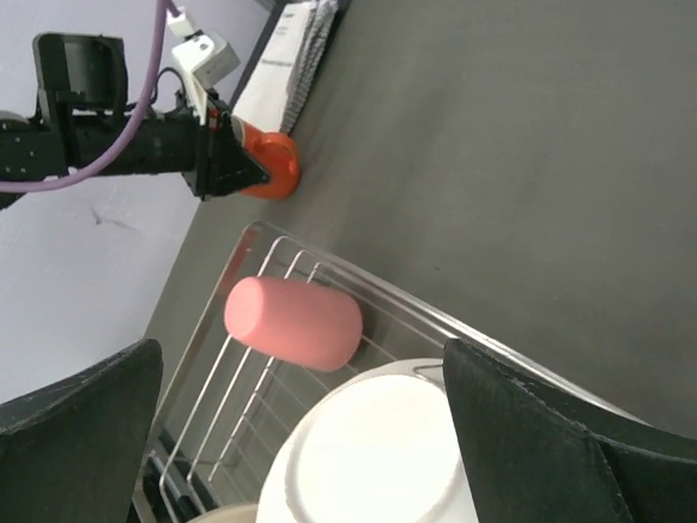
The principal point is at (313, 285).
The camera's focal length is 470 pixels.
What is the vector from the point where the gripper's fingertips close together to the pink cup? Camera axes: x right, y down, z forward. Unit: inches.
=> (-0.1, 0.5, 9.3)
